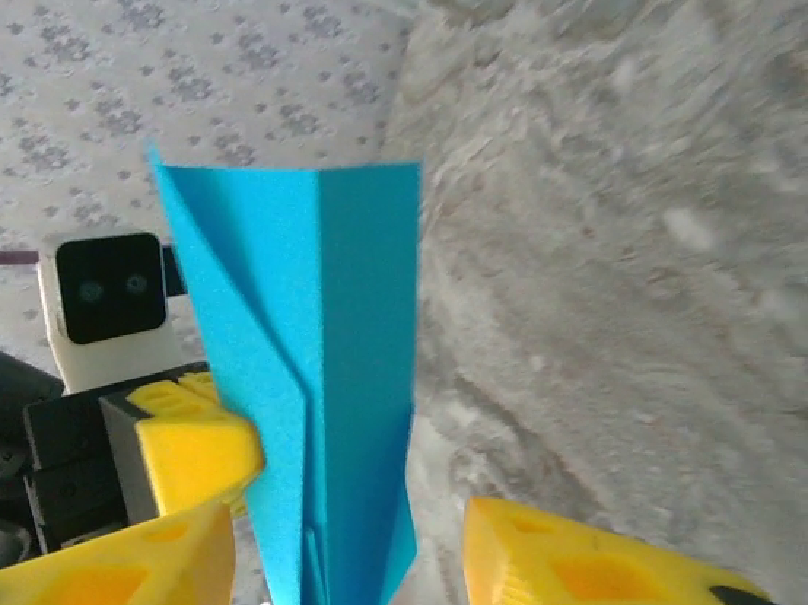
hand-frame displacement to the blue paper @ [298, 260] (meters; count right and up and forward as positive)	[-0.012, 0.025, 0.059]
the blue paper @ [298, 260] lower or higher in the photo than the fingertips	higher
